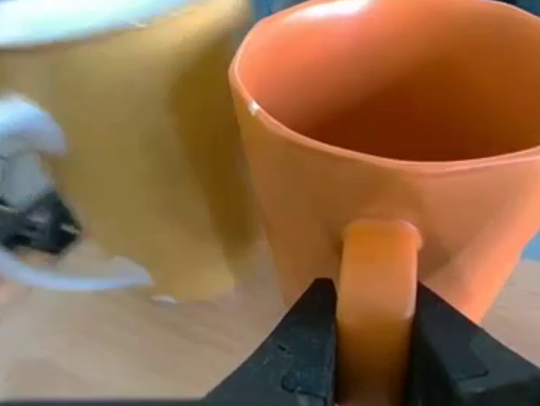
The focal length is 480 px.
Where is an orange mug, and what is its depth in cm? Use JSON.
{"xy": [419, 98], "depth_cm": 15.1}
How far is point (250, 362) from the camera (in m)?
0.07
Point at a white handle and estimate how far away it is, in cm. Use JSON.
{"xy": [3, 118], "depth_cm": 14.4}
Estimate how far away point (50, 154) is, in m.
0.16
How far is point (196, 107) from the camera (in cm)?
15.6
